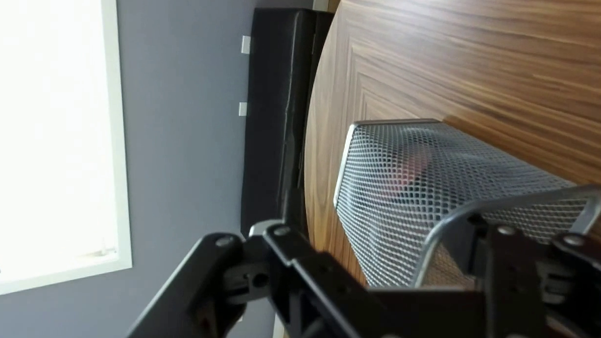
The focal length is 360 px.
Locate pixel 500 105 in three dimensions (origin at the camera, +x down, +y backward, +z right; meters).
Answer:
(-0.038, -0.215, 0.120)

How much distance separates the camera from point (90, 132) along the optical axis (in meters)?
1.64

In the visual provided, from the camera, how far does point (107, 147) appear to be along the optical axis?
169.7 centimetres

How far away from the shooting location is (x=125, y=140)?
1733mm

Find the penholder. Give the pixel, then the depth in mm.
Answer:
[458,171], 175 mm

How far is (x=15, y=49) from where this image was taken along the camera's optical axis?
1.38 metres

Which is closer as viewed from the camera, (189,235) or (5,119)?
(5,119)

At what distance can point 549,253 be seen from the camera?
0.12 m

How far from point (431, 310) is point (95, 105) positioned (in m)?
1.81

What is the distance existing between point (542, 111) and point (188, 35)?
174.5 cm

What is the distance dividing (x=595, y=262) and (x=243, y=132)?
6.491 feet

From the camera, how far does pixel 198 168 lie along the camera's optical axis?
197.3 cm

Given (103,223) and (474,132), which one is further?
(103,223)

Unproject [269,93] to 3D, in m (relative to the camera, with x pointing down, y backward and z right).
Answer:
(-0.360, -1.719, -0.150)

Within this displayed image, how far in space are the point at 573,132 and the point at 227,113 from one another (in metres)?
1.85

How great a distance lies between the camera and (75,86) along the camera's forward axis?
5.050 feet

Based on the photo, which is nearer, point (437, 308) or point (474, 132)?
point (437, 308)

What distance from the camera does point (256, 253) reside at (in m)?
0.12
